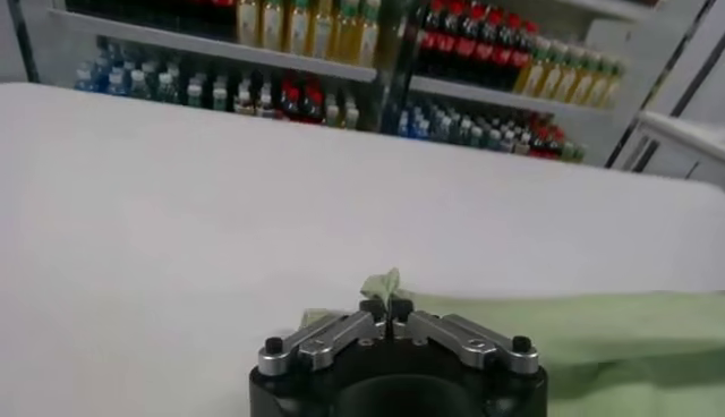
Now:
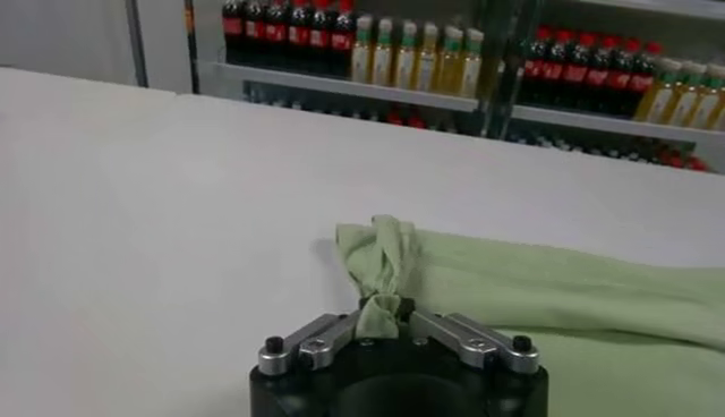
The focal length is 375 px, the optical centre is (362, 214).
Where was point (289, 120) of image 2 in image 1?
[174, 122]
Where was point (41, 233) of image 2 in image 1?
out of view
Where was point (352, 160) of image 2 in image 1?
[261, 180]
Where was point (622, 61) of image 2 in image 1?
[505, 37]
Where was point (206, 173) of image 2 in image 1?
[69, 225]
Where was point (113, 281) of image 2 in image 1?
out of view
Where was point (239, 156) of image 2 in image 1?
[114, 189]
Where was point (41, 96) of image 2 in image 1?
out of view
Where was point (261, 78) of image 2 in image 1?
[121, 35]
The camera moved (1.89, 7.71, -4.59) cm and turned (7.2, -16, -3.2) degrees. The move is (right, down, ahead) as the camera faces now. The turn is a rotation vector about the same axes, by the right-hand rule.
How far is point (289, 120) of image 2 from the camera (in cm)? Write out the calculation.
Match in image 1: (174, 122)
Lens distortion: small
With the camera's turn undone = (174, 122) rotated by (-7.2, 16, 3.2) degrees = (298, 170)
Disparity in y = 170 - 120 = 50 px
Pixels from centre = 170 - 214 = -44 px
Depth = (focal length * move down - pixels from centre * move ahead) / disparity = (375 * 7.71 - (-44) * (-4.59)) / 50 = (2891.25 - 201.96) / 50 = 2689.29 / 50 = 53.8 cm
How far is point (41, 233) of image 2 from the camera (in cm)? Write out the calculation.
Match in image 1: out of view, so can't triangulate
Depth ≈ 26.4 cm
